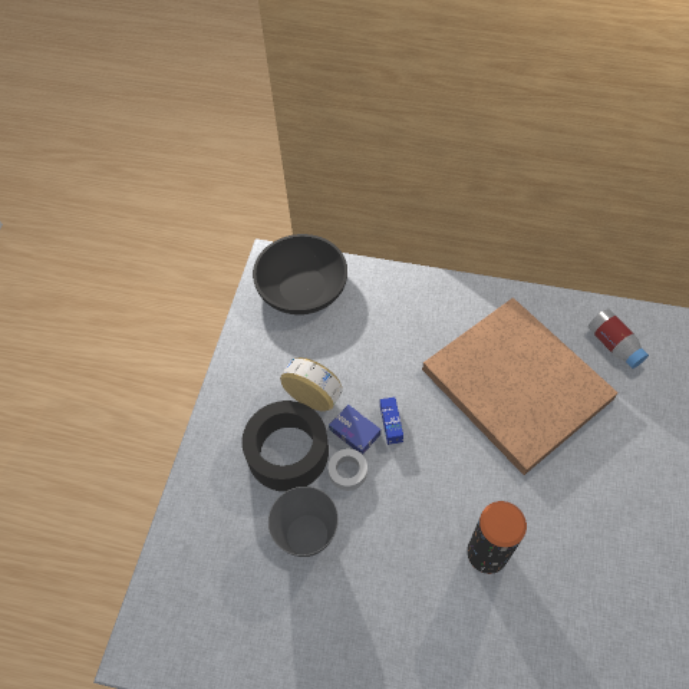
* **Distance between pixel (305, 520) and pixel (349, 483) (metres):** 0.076
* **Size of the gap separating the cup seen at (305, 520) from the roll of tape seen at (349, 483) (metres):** 0.042
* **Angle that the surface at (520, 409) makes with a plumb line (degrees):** 90
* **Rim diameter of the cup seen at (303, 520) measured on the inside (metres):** 0.084
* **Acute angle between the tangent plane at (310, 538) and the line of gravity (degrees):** 90
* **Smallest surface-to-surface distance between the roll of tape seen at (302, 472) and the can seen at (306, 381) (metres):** 0.015
